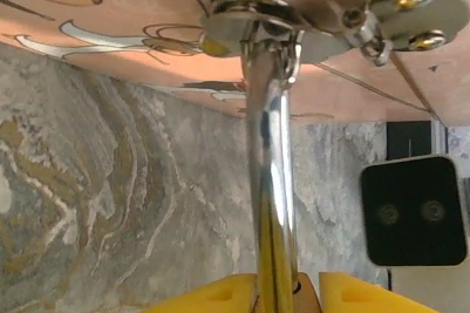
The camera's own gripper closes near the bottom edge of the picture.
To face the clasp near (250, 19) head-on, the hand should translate 5 mm to the left and 57 mm up.
